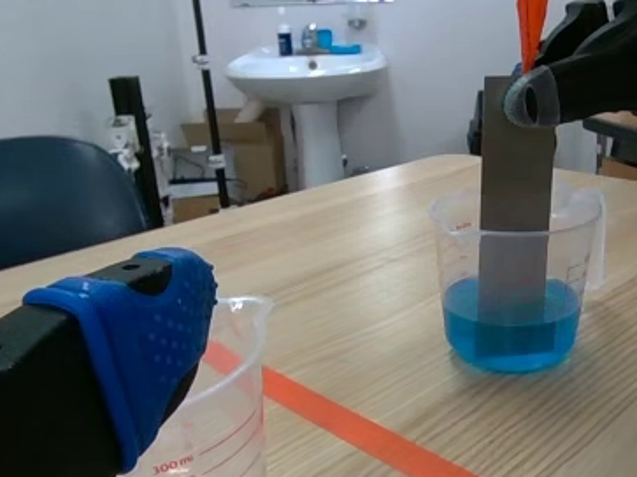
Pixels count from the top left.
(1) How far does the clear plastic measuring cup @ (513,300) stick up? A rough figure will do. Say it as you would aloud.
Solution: Three inches
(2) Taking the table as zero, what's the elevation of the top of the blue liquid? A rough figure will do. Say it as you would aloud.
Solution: Two inches
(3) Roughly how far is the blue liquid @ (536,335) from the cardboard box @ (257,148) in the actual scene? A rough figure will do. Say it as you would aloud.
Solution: Ninety-four inches
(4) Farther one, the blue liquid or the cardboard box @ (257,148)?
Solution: The cardboard box
